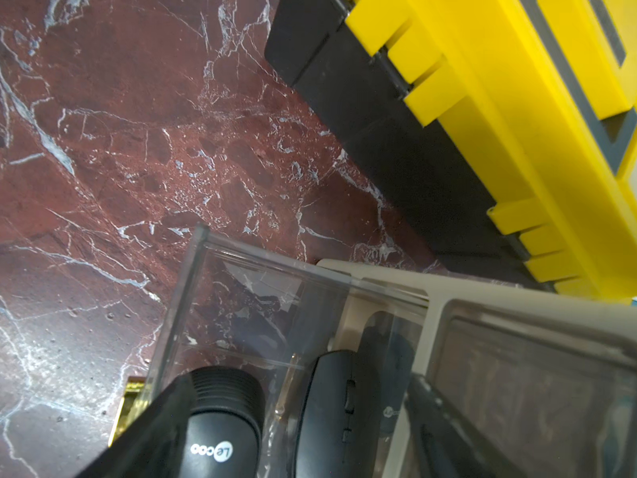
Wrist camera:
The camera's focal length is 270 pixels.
<question>What's the sideways correction so the jaws line up with the yellow toolbox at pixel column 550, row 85? Give it in centimeters. Reply in plain English.</question>
<answer>The sideways correction needed to align the end effector with the yellow toolbox is 12.9cm right.</answer>
<question>I'd like the distance from the camera to the yellow toolbox. Give it in centimeters. Reply in plain English.</question>
<answer>The camera sees the yellow toolbox at a depth of 13.8cm.</answer>
<question>Up or down, going by the wrist camera, to point the end effector at the yellow toolbox? Reply in plain English.</question>
<answer>In the wrist camera image, pointing straight at the yellow toolbox requires the gripper to move up.</answer>
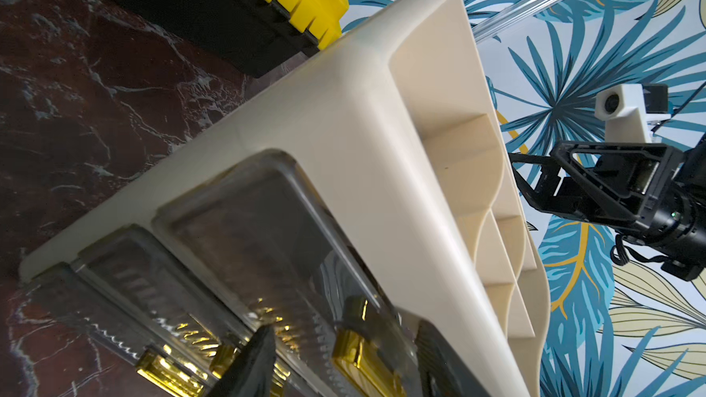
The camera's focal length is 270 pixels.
<question>What's the sideways correction so the jaws line up with the small gold handle at pixel column 358, row 362? Give it in centimeters. Reply in plain English.</question>
<answer>The sideways correction needed to align the end effector with the small gold handle at pixel column 358, row 362 is 0.4cm right.</answer>
<question>I'd like the distance from the camera to the small gold handle at pixel column 358, row 362. Give it in centimeters. Reply in plain English.</question>
<answer>The camera sees the small gold handle at pixel column 358, row 362 at a depth of 9.7cm.</answer>
<question>Up or down, going by the wrist camera, to point the end effector at the small gold handle at pixel column 358, row 362? Reply in plain English.</question>
<answer>In the wrist camera image, pointing straight at the small gold handle at pixel column 358, row 362 requires the gripper to move down.</answer>
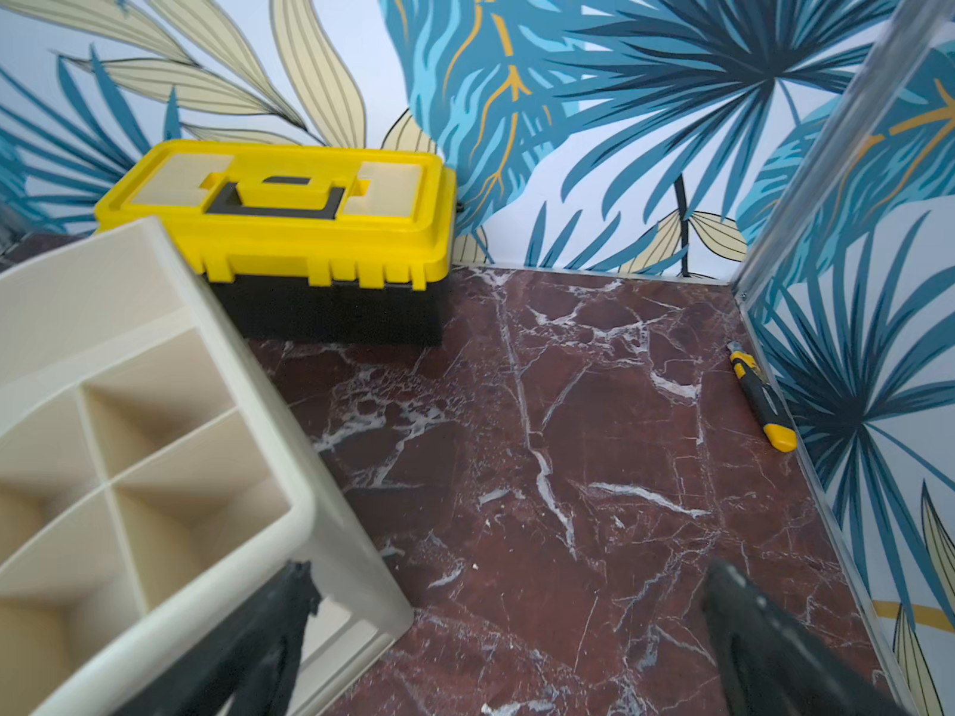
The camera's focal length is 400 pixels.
<question>What's the sideways correction so the jaws line up with the yellow toolbox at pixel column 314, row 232? Give it in centimeters. Reply in plain English.</question>
<answer>The sideways correction needed to align the end effector with the yellow toolbox is 19.2cm left.</answer>
<question>I'd like the distance from the camera to the yellow toolbox. Give it in centimeters. Reply in plain English.</question>
<answer>The camera sees the yellow toolbox at a depth of 39.9cm.</answer>
